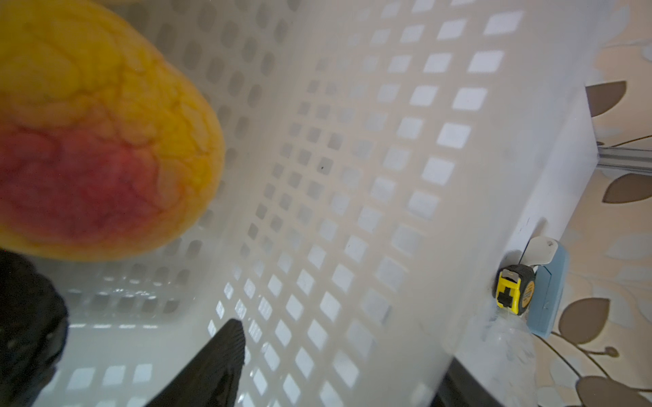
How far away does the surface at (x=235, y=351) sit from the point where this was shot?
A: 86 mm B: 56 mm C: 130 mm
A
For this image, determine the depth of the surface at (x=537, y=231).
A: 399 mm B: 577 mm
A
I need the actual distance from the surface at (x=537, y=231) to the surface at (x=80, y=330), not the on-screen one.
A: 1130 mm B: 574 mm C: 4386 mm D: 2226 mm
B
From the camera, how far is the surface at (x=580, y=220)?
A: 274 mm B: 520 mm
B
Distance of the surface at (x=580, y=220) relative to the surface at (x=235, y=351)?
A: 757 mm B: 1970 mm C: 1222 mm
A
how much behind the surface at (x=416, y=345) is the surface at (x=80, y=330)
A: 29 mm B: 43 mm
B
